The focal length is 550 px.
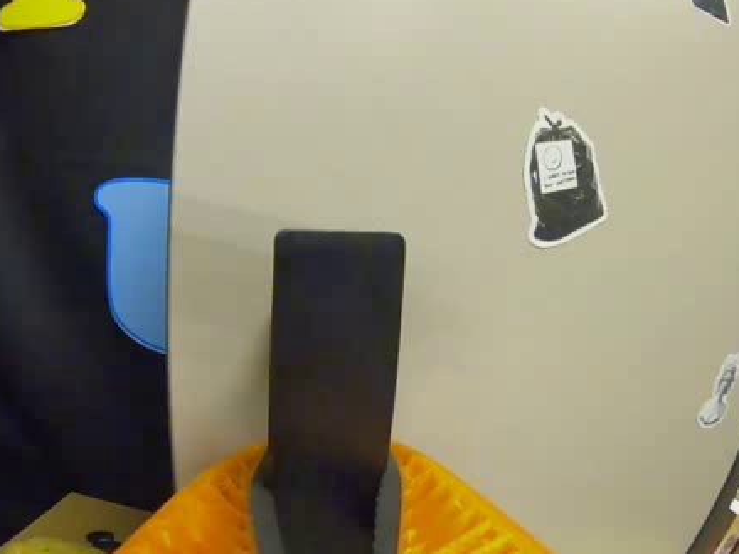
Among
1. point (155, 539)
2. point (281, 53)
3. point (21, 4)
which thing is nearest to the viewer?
point (155, 539)

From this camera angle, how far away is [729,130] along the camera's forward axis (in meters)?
0.237

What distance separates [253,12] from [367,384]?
13.4 cm

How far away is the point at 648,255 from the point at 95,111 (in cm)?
72.6

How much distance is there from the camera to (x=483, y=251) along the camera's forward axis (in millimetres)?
195

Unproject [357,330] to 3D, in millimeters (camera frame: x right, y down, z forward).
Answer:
(-3, 16, 138)

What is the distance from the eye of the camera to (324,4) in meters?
0.161

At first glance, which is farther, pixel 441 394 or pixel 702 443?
pixel 702 443

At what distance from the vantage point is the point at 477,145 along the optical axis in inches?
7.40

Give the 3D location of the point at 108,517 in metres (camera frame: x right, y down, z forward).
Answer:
(-0.350, 0.405, 0.654)

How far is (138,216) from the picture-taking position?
2.175 ft

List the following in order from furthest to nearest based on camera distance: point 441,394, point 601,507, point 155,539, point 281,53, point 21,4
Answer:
point 21,4, point 601,507, point 441,394, point 281,53, point 155,539

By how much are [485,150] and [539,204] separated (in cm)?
3.3

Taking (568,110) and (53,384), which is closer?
(568,110)

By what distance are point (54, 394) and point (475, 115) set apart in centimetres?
77.2

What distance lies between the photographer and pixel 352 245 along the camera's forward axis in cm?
13.7

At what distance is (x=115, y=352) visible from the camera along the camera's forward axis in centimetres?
70.8

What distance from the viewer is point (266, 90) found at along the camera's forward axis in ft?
0.527

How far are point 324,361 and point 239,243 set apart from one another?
2.04 inches

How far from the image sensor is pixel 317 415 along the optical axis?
136 millimetres

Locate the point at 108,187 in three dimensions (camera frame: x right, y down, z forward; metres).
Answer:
(-0.353, -0.125, 0.669)

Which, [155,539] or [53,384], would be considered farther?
[53,384]

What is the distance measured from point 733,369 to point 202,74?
0.316 meters
